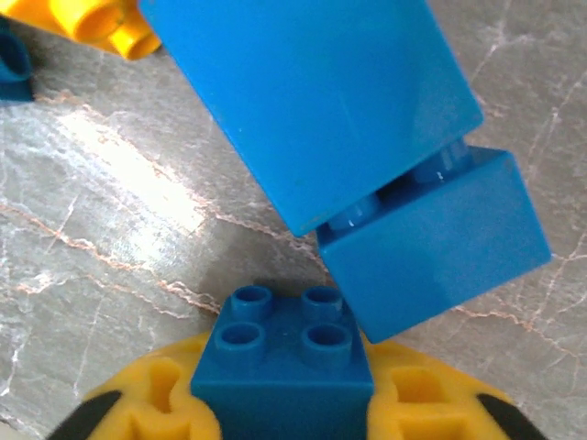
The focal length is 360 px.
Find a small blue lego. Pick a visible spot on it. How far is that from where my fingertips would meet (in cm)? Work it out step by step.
Where the fingertips would meet: at (298, 351), depth ≈ 9.3 cm
Small blue lego: at (282, 371), depth ≈ 5.9 cm
Forward = object depth - fingertip depth = 5.9 - 9.3 = -3.4 cm
Right of the fingertips ≈ -0.3 cm
Down from the fingertips ≈ -0.9 cm
Total distance = √(forward² + right² + down²) = √((-3.4)² + (-0.3)² + (-0.9)²) = 3.5 cm
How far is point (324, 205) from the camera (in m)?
0.052
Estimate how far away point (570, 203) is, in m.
0.084
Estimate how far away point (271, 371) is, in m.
0.059
